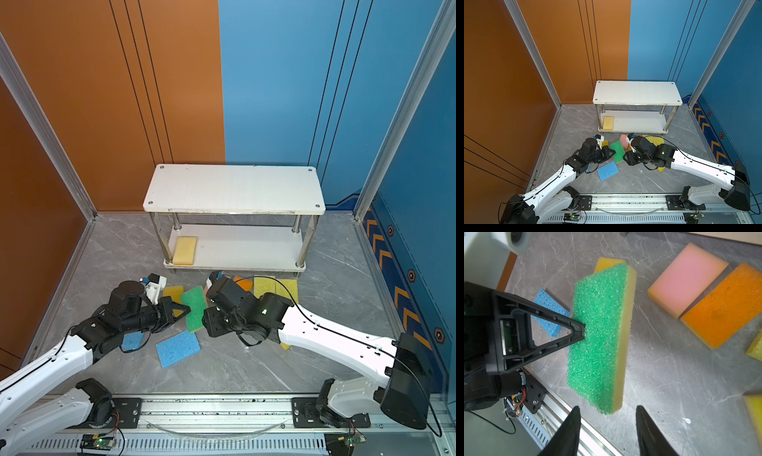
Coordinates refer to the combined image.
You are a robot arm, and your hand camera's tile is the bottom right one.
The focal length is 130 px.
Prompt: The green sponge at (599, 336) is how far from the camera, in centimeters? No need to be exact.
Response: 11

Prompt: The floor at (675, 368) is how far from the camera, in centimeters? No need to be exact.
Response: 24

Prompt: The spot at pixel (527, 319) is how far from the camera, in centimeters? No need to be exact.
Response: 13

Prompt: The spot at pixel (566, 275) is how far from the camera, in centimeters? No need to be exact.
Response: 34

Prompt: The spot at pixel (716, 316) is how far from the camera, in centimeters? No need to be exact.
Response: 20

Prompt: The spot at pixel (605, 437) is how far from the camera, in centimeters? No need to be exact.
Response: 27

